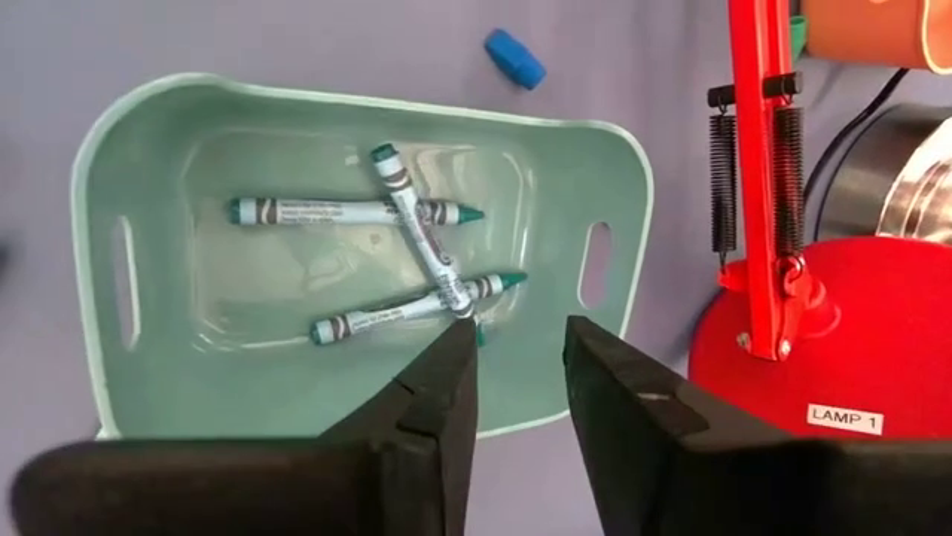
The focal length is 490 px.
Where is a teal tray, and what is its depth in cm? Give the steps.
Pixel: (136, 195)
Endpoints: (75, 256), (643, 256)
Size in pixels = 643 − 75 = 568 px
True size ≈ 15.5 cm
Distance from the camera = focal length × true size / size in pixels = 490 × 15.5 / 568 = 13.4 cm
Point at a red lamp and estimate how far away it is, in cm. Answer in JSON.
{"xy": [774, 179], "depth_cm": 18.4}
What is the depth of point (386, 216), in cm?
17.6
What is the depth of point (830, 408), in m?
0.212
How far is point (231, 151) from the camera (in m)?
0.155
